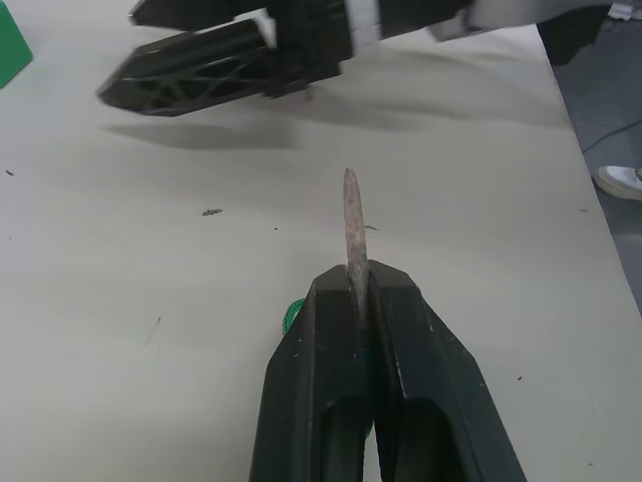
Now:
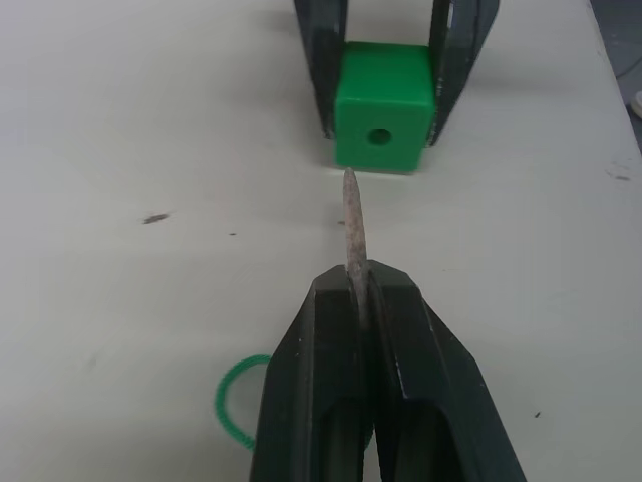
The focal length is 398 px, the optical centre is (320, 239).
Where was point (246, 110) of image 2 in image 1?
[283, 143]
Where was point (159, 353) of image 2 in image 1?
[212, 325]
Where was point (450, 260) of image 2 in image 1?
[447, 269]
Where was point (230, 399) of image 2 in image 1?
hidden
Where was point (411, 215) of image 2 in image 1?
[416, 233]
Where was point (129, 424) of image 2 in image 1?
[188, 378]
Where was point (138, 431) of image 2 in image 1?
[195, 384]
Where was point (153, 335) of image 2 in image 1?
[207, 311]
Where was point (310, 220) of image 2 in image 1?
[335, 231]
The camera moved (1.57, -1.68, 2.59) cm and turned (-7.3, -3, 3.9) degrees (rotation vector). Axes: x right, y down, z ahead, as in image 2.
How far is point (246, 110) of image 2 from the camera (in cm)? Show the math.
Match in image 1: (283, 143)
Lens distortion: small
With the camera's turn undone = (283, 143) rotated by (7.3, 3, -3.9) degrees = (294, 90)
Disparity in x = 294 - 246 = 48 px
Pixels from centre = 294 - 320 = -26 px
Depth = (focal length * move right - pixels from centre * move ahead) / disparity = (398 * 1.57 - (-26) * 2.59) / 48 = (624.86 - (-67.34)) / 48 = 692.2 / 48 = 14.4 cm
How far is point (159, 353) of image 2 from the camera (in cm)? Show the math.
Match in image 1: (212, 325)
Lens distortion: small
With the camera's turn undone = (212, 325) rotated by (7.3, 3, -3.9) degrees = (240, 279)
Disparity in x = 240 - 159 = 81 px
Pixels from centre = 240 - 320 = -80 px
Depth = (focal length * move right - pixels from centre * move ahead) / disparity = (398 * 1.57 - (-80) * 2.59) / 81 = (624.86 - (-207.2)) / 81 = 832.06 / 81 = 10.3 cm
